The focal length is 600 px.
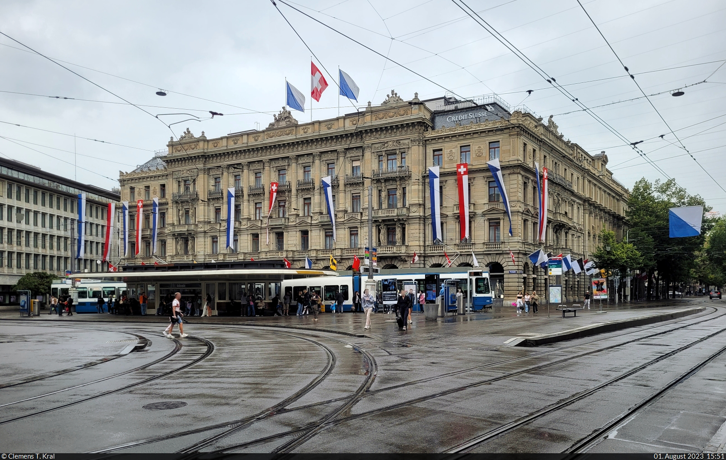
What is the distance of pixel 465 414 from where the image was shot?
28.0 feet

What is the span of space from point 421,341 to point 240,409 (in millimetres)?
12278

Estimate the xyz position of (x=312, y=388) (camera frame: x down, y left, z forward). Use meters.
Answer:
(2.82, 0.89, 10.71)

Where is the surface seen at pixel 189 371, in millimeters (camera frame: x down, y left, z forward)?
(3097, 3785, 13102)

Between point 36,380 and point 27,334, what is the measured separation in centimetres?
1578

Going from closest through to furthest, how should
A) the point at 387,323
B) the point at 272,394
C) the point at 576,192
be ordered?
the point at 272,394, the point at 387,323, the point at 576,192

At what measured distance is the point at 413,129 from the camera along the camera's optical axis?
59812 mm

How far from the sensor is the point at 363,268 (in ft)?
172

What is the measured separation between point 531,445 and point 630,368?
7467 millimetres

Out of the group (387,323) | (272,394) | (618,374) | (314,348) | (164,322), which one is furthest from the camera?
(164,322)

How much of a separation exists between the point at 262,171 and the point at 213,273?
30.5 m

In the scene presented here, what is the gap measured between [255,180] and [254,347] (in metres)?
52.6

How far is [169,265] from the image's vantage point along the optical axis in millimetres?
44344

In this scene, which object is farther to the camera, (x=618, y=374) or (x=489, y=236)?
(x=489, y=236)

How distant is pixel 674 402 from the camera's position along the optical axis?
9.45 meters

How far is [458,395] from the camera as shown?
9.97 m

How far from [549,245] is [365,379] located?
5573cm

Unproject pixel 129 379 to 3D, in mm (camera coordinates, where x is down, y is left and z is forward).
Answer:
(2989, 4669, 11992)

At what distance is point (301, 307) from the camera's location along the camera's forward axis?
41906mm

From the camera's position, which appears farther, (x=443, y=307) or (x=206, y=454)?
(x=443, y=307)

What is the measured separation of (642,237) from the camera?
3103 inches

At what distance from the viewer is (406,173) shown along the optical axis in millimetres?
59625

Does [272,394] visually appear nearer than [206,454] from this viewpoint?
No
